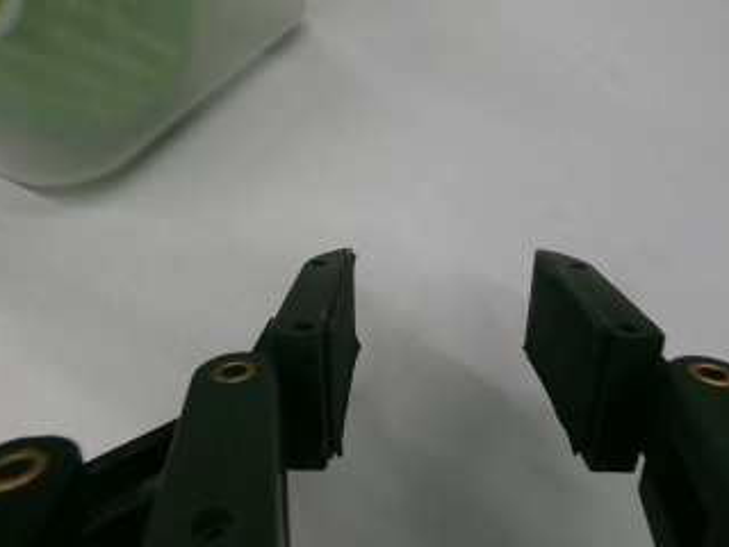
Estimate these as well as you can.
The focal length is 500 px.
What's the depth to the spot at pixel (44, 233)? Roughly is fine.
5 inches
Camera-to-spot at pixel (19, 288) range? Roughly is fine.
5 inches
How much farther from the camera is the spot at pixel (388, 37) than the spot at pixel (504, 447)? Roughly is fine.
4 inches
